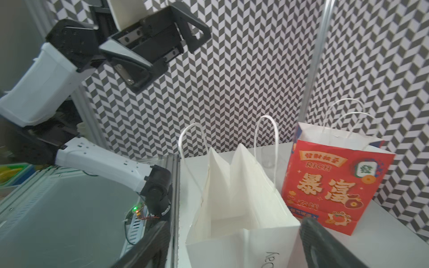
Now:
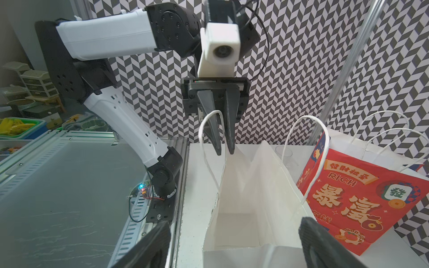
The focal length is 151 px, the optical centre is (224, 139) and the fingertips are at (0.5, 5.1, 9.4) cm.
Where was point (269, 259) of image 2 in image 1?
[248, 243]
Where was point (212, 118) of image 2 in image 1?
[191, 132]
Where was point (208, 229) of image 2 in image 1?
[192, 227]
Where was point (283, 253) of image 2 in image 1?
[259, 235]
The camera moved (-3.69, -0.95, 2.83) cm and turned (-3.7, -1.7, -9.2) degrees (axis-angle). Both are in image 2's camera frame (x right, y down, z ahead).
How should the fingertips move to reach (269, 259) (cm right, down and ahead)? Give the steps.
In image 1: (248, 243)
Lens distortion: small
Corrected for the turn = (248, 243) rotated by (3.7, 1.7, 9.2) degrees = (236, 232)
Disparity in x = 236 - 269 = -33 px
Pixels from centre = 236 - 224 = 12 px
Depth = (focal length × move right - pixels from centre × move ahead) / disparity = (151 × (-3.69) - 12 × 2.83) / (-33) = (-557.19 - 33.96) / (-33) = -591.15 / (-33) = 17.9 cm
Right of the camera ≈ 5.3 cm
Down from the camera ≈ 13.3 cm
From the fingertips = (right, down, depth) - fingertips = (5.3, 13.3, 17.9) - (0.5, 5.1, 9.4) = (4.8, 8.2, 8.5) cm
Would the fingertips close on that exact spot? no
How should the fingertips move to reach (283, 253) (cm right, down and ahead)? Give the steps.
In image 1: (259, 235)
Lens distortion: small
Corrected for the turn = (259, 235) rotated by (3.7, 1.7, 9.2) degrees = (248, 227)
Disparity in x = 248 - 283 = -35 px
Pixels from centre = 248 - 224 = 24 px
Depth = (focal length × move right - pixels from centre × move ahead) / disparity = (151 × (-3.69) - 24 × 2.83) / (-35) = (-557.19 - 67.92) / (-35) = -625.11 / (-35) = 17.9 cm
Right of the camera ≈ 6.9 cm
Down from the camera ≈ 12.6 cm
From the fingertips = (right, down, depth) - fingertips = (6.9, 12.6, 17.9) - (0.5, 5.1, 9.4) = (6.4, 7.5, 8.5) cm
Would the fingertips close on that exact spot? no
